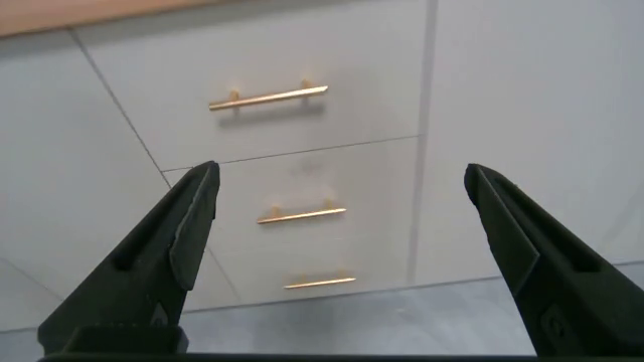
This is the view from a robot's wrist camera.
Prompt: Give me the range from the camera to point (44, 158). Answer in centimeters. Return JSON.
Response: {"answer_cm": 48.7}

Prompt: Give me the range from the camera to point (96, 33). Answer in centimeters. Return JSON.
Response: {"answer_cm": 37.4}

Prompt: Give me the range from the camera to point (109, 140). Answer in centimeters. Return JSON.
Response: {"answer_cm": 47.1}

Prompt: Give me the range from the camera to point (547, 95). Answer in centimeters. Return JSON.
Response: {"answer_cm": 48.3}

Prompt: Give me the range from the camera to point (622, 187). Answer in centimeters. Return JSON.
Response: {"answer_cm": 64.0}

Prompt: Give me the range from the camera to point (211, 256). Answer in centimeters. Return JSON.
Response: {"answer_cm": 68.1}

